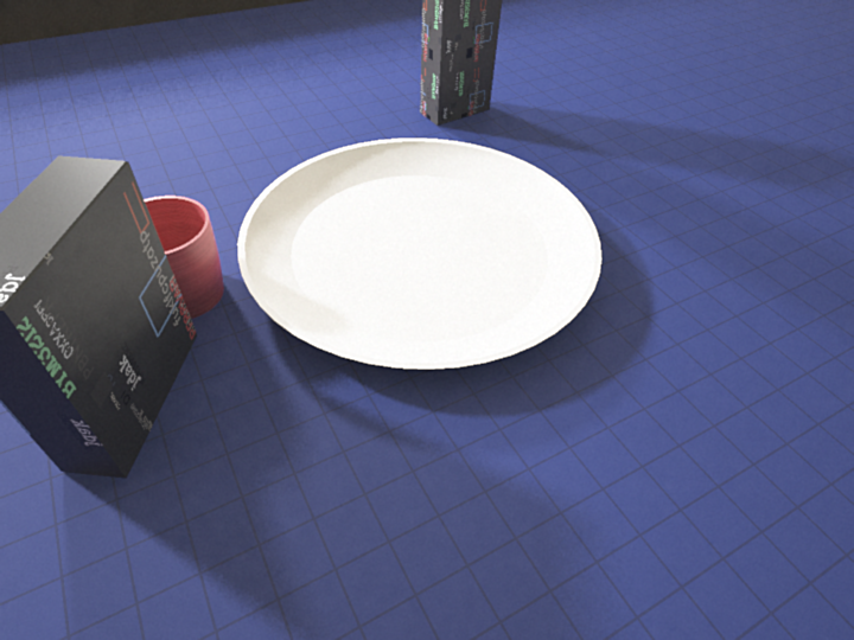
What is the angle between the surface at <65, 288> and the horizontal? 90°
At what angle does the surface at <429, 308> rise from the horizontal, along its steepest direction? 0°
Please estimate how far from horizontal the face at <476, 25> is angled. 90°
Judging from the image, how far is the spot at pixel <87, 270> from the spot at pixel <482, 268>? 209mm
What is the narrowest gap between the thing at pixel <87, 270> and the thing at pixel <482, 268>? 33mm
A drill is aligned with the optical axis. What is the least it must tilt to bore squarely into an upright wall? 47°
